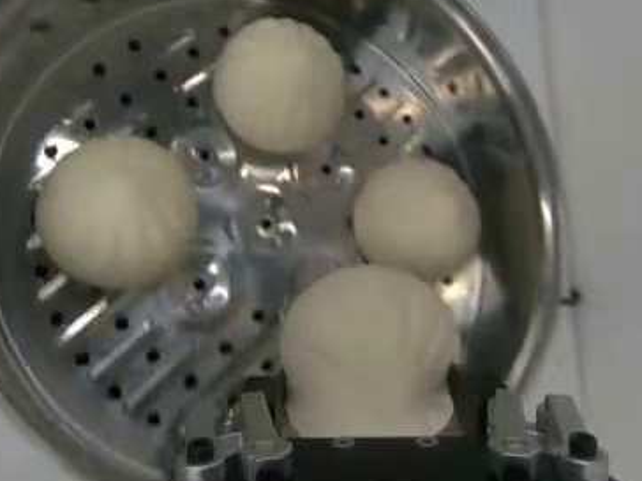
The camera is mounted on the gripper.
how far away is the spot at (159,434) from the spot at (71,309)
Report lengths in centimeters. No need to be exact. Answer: 8 cm.
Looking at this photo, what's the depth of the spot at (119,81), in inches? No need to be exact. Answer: 13 in.
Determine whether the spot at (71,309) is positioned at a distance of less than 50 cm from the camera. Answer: Yes.
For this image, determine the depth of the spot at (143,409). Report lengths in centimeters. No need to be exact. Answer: 29 cm.
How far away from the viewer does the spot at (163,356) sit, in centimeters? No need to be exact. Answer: 30 cm.
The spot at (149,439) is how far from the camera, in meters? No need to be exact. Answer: 0.29 m.
